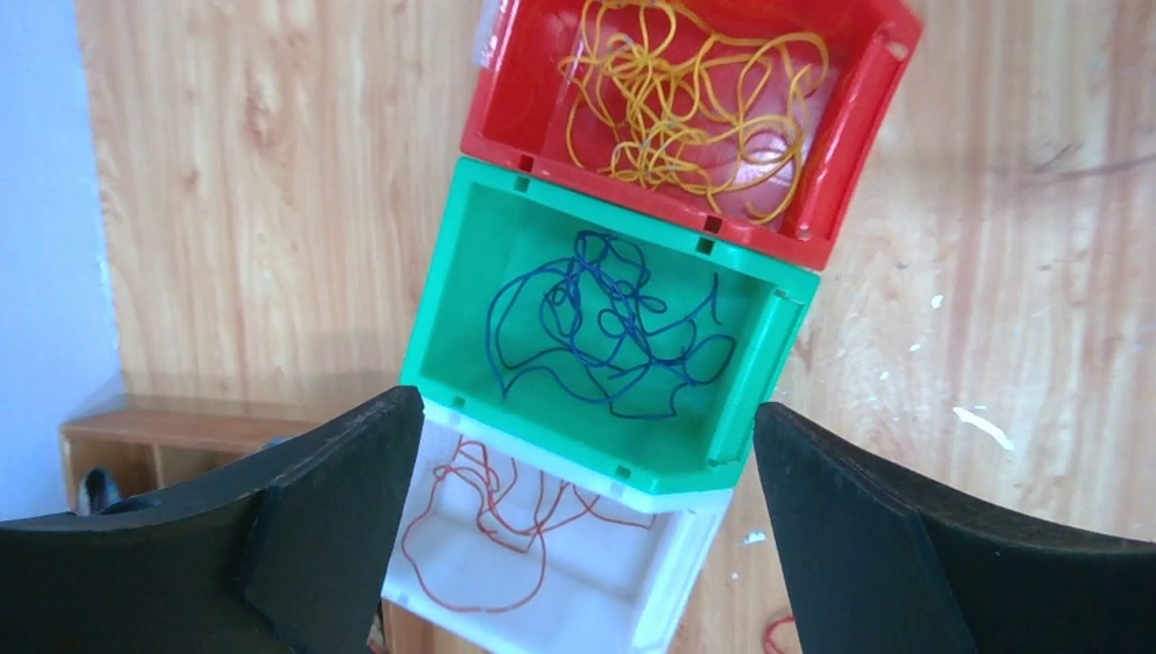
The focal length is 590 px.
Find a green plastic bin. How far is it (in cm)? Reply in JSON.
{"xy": [515, 217], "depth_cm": 33.8}
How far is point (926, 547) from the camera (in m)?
0.073
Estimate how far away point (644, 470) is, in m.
0.277
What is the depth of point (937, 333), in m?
0.308
